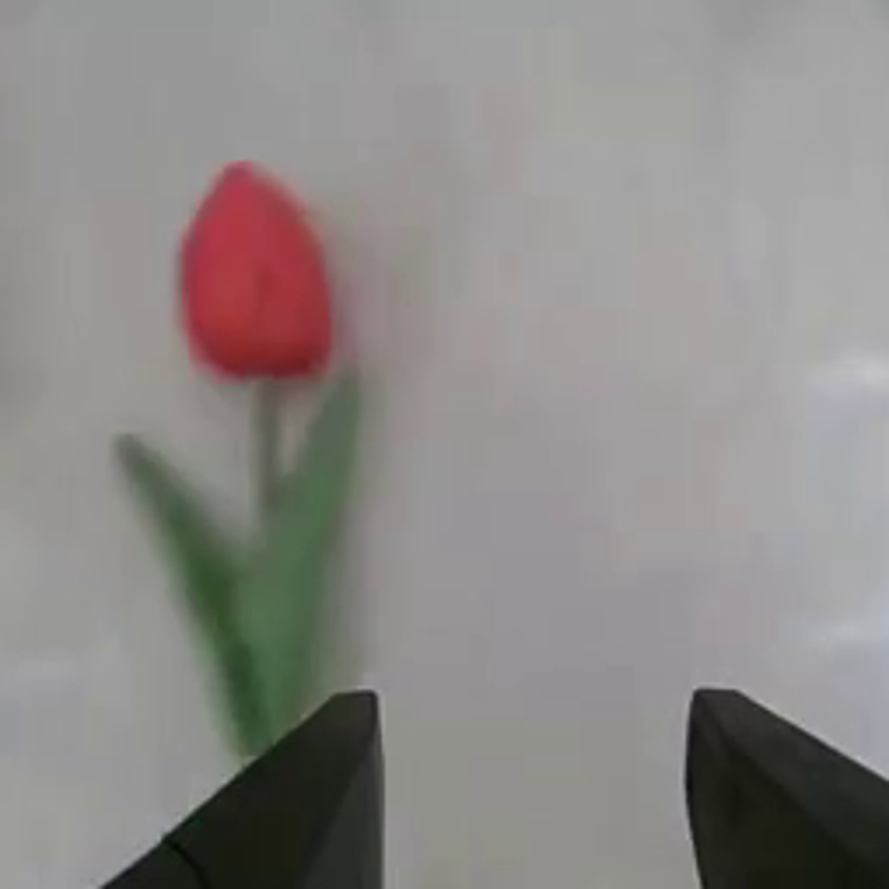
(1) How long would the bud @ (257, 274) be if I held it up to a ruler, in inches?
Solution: 1.8 inches.
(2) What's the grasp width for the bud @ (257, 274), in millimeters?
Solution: 33 millimeters.
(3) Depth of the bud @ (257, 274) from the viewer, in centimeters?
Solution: 24.5 centimeters.
